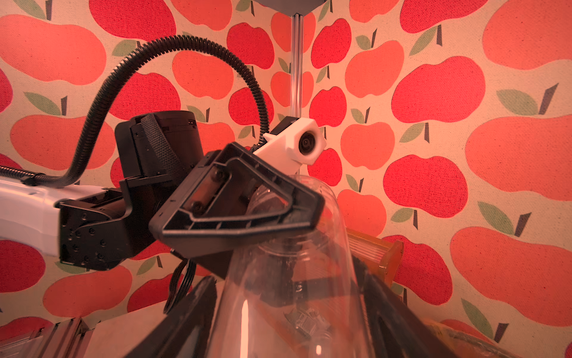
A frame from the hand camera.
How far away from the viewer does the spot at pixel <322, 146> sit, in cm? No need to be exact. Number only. 17
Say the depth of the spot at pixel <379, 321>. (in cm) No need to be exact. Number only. 8
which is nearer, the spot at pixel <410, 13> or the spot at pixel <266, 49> spot at pixel <410, 13>
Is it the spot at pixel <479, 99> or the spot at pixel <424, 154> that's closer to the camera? spot at pixel <479, 99>
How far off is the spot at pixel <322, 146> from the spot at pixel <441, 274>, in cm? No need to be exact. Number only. 51
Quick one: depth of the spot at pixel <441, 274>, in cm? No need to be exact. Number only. 47
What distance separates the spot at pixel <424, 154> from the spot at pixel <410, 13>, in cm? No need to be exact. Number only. 35
